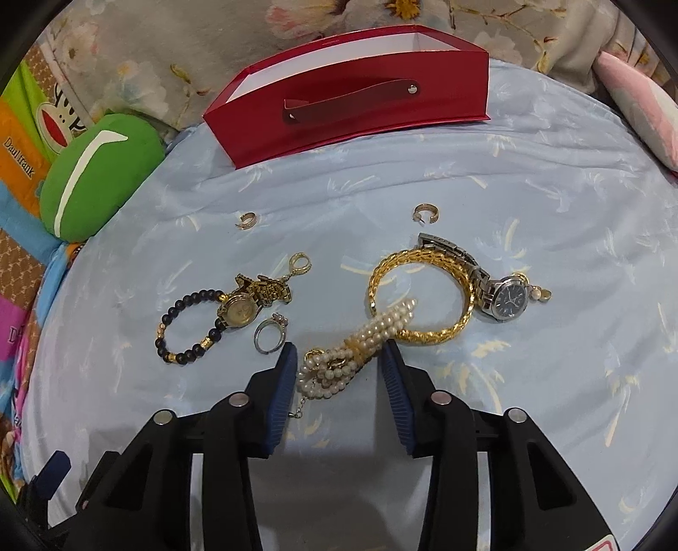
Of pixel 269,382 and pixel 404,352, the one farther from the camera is pixel 404,352.
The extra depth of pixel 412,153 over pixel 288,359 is 113 mm.
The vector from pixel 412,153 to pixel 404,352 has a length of 188 mm.
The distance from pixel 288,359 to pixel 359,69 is 259 mm.
